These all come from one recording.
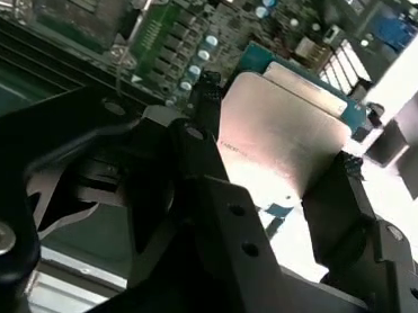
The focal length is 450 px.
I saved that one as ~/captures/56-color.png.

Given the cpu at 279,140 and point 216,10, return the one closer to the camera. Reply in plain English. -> The cpu at 279,140 is in front.
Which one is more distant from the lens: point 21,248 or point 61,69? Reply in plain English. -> I'd go with point 61,69.
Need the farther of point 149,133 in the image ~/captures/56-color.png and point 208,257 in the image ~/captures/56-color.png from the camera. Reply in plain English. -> That's point 149,133 in the image ~/captures/56-color.png.
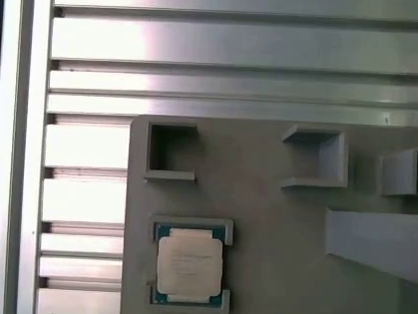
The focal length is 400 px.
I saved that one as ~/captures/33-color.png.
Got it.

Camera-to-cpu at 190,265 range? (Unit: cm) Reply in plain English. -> Close to 26 cm.
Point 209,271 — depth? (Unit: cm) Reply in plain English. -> It's roughly 26 cm from the lens.
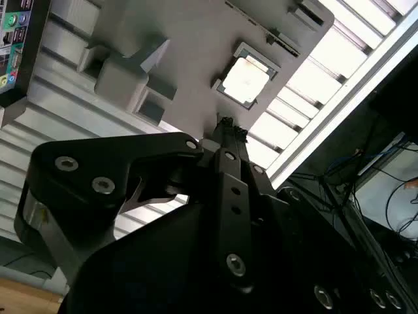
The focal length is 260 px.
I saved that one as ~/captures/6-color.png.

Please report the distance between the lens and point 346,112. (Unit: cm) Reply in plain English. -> It's 34 cm away.
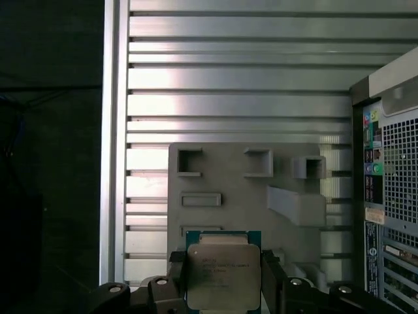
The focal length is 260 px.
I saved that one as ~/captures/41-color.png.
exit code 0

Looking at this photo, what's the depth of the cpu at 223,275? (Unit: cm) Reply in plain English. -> The cpu at 223,275 sits about 15 cm away.
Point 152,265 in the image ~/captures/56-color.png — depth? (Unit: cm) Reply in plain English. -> Depth: 9 cm.
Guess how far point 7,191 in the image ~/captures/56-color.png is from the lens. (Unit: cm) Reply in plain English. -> Around 7 cm.
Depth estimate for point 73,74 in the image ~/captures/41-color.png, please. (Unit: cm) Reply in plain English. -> Around 125 cm.
